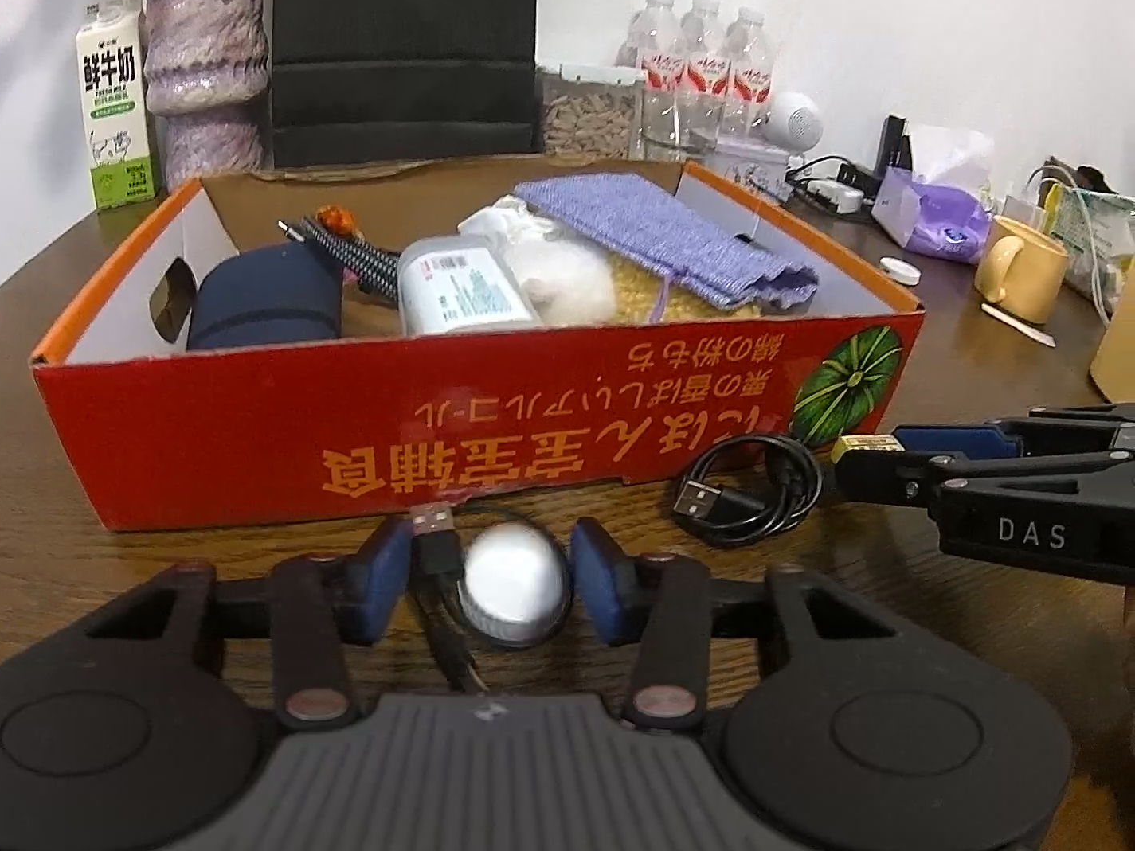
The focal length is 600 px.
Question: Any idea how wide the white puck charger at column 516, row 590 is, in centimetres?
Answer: About 3.0 centimetres across.

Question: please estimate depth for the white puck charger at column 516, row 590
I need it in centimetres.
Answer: 15.3 centimetres or so.

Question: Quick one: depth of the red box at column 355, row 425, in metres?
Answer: The depth is 0.170 metres.

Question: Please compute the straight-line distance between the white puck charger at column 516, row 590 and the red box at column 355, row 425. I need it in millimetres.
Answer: My estimate is 65 millimetres.

